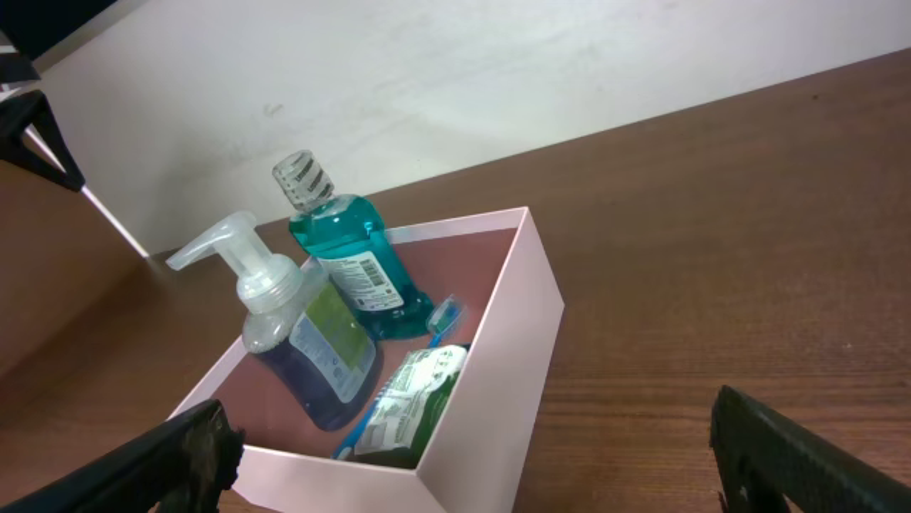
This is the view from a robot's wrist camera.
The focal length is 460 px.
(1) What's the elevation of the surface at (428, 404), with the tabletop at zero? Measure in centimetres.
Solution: 3.0
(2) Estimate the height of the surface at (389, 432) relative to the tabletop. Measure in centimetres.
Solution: 3.6
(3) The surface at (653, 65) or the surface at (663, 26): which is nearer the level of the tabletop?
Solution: surface at (653, 65)
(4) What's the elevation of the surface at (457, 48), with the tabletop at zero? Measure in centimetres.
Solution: 15.6
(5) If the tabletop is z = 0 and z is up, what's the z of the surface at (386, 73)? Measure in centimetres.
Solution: 16.0
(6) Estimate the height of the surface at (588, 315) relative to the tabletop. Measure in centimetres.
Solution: 0.0
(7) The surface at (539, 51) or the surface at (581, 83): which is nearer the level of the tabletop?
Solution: surface at (581, 83)
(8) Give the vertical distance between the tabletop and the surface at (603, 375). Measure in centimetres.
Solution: 0.0
